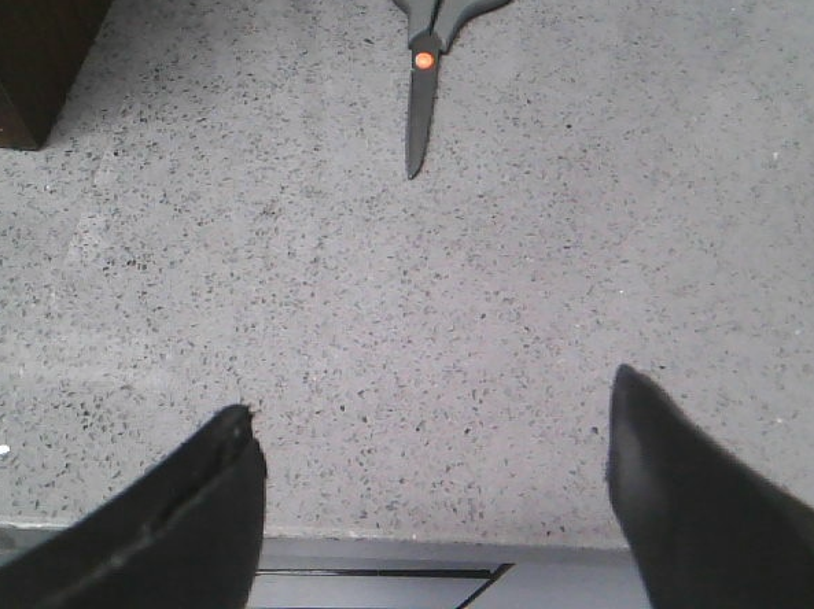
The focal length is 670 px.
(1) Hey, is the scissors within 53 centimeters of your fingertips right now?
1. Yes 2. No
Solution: 1. Yes
